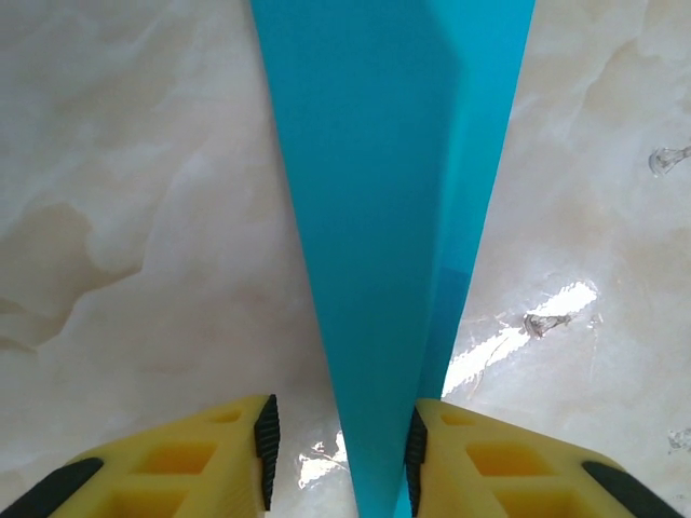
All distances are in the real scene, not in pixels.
> Let me check the distance from the point at x=425, y=131 to the point at x=673, y=84.
2.6 in
> Let me check the distance from the point at x=220, y=272 to the point at x=523, y=399.
3.4 in
> Let me check the distance from the point at x=152, y=376 to the point at x=148, y=287.
0.9 in
> Find the depth of the point at x=152, y=376.
4.3 in
> What's the z-distance of the point at x=527, y=144 from the camera?
4.2 in
> Range to the point at x=425, y=131?
3.9 in
